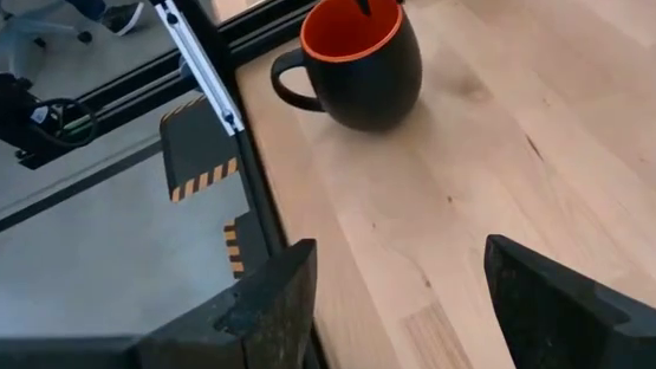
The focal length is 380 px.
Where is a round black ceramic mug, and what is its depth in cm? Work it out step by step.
Pixel: (358, 84)
Opposite edges: (300, 32), (421, 79)
Apparent size = √((421 − 300)² + (79 − 32)²) = 130 px
Actual size ≈ 11.1 cm
Depth = focal length × actual size / apparent size = 380 × 11.1 / 130 = 32.4 cm
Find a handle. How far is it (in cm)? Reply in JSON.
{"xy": [290, 59], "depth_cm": 32.9}
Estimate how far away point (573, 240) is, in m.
0.29
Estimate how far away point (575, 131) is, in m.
0.33
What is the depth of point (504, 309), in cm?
9.3
